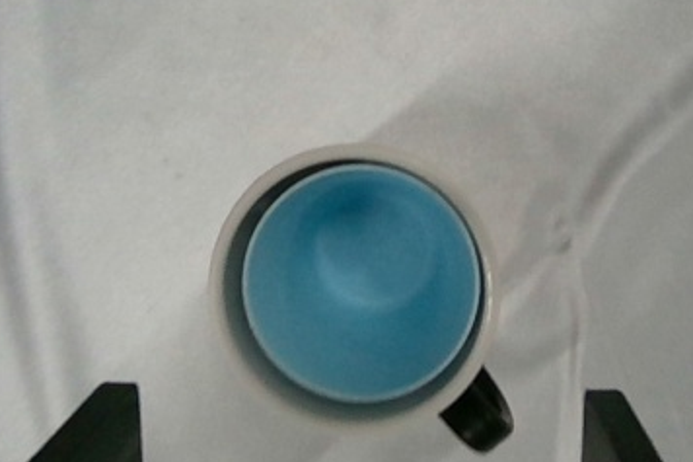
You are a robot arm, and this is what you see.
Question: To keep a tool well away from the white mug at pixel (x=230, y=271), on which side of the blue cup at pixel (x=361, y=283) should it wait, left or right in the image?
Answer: Right

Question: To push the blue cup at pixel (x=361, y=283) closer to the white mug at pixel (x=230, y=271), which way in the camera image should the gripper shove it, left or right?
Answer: Left

